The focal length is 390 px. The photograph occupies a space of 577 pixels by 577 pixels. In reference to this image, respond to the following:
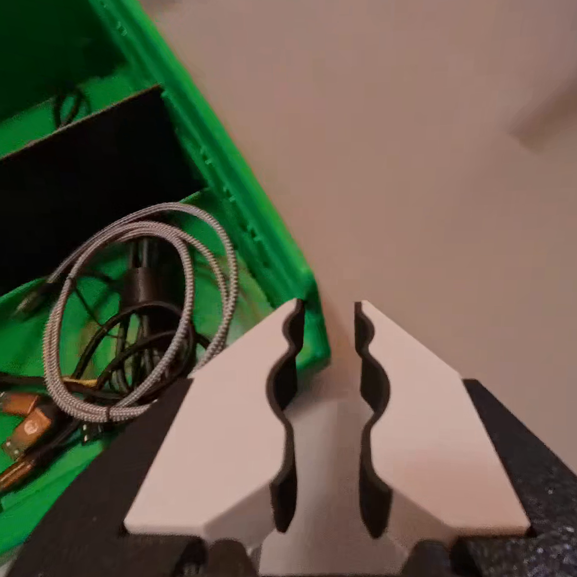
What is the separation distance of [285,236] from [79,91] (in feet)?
0.85

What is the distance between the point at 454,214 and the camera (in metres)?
0.25

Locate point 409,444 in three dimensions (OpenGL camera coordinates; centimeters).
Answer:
(2.5, -3.2, -7.2)

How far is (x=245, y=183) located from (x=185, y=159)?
104mm

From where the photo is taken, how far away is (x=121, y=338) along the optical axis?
235mm

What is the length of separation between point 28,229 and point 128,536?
220 millimetres

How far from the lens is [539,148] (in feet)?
0.86

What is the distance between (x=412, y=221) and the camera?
0.829 ft

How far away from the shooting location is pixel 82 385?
0.22 meters

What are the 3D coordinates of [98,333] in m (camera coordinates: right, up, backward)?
(-0.104, -0.027, -0.226)

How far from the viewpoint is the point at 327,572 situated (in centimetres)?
17.9

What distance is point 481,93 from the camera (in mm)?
285

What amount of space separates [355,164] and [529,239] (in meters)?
0.12

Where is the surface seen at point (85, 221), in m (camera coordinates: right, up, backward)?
(-0.116, 0.036, -0.251)

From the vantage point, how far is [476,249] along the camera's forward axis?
0.24 m

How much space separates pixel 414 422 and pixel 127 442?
6.0cm

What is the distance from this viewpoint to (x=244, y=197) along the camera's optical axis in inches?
6.82

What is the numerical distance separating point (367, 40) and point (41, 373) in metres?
0.32
